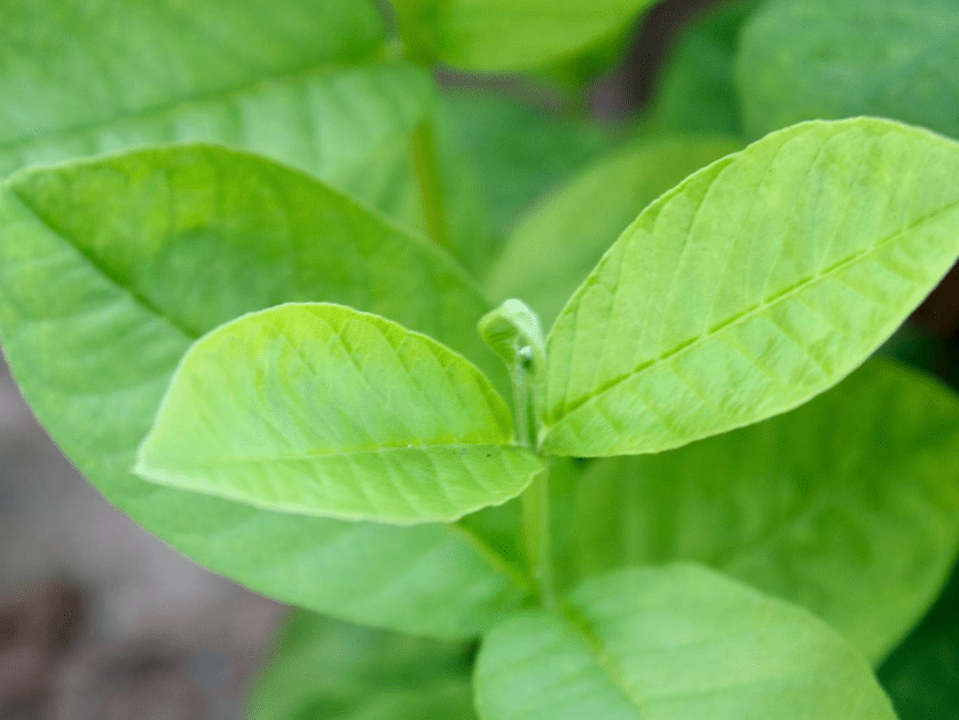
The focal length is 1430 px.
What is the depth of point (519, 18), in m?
0.207
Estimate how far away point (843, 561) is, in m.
0.215
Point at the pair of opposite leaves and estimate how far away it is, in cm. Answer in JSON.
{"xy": [611, 352], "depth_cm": 15.4}
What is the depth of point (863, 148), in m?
0.142
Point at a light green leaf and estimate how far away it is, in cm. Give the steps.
Location: (187, 280)
Edges: (47, 172), (484, 626)
Apparent span = √((484 − 47)² + (626 − 172)²) = 630 px
Physical span ≈ 7.6 cm
Distance = focal length × physical span ÷ apparent span = 1430 × 7.6 ÷ 630 = 17.3 cm
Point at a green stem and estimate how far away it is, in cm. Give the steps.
Location: (539, 535)
Edges: (542, 456), (545, 605)
Apparent span = √((545 − 542)² + (605 − 456)²) = 149 px
Physical span ≈ 2.0 cm
Distance = focal length × physical span ÷ apparent span = 1430 × 2.0 ÷ 149 = 19.2 cm
